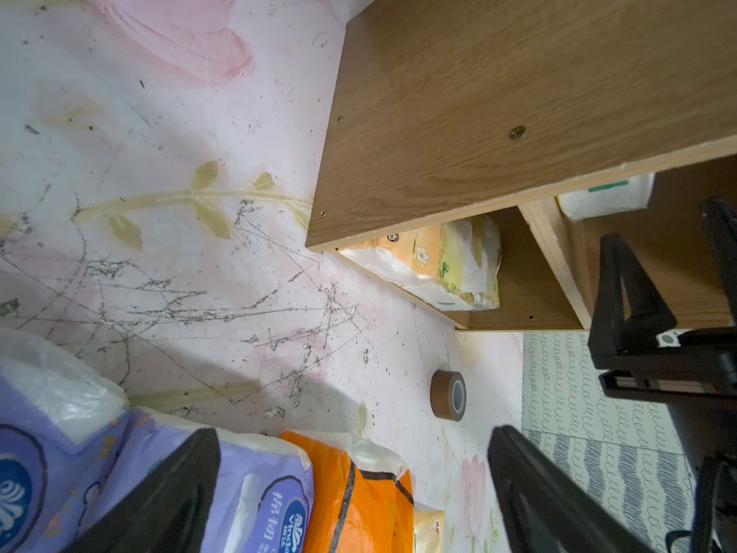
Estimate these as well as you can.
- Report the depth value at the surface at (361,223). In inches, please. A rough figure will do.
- about 9 inches
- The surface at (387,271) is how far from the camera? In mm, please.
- about 267 millimeters
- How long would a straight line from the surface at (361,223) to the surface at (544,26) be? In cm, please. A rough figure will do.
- about 15 centimeters
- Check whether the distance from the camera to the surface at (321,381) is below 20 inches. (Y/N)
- Y
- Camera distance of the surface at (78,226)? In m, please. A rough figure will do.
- about 0.15 meters
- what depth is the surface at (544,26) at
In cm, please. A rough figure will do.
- about 18 centimeters
